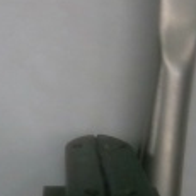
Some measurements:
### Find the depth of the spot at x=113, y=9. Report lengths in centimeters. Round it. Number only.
11

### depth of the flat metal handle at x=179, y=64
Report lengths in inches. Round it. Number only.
4

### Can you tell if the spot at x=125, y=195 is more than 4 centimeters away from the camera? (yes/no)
yes

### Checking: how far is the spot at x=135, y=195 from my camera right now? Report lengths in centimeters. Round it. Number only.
7

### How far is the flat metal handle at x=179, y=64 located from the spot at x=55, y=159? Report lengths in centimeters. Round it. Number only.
5

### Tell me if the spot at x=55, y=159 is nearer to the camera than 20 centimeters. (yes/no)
yes

